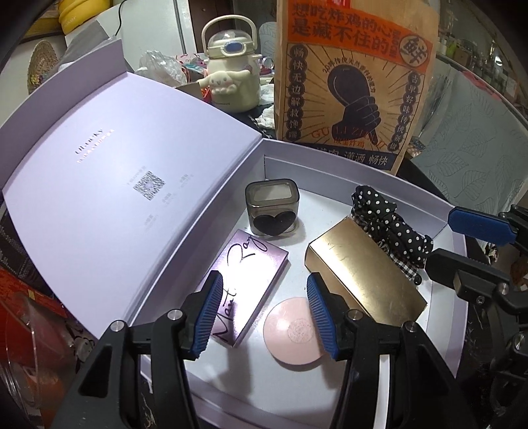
If you scatter-plot the objects' pixel coordinates on matplotlib's default y-up axes without inverting them, which of the pink round compact or the smoky jar is plotted lower?
the smoky jar
Would the centre of the photo get closer to the open white box seen at [379, 175] if the open white box seen at [379, 175] were nudged slightly rightward?
no
Treating the image as a 2D array with row 0 at the bottom, is the pink round compact in a lower-numbered row than the smoky jar?
yes
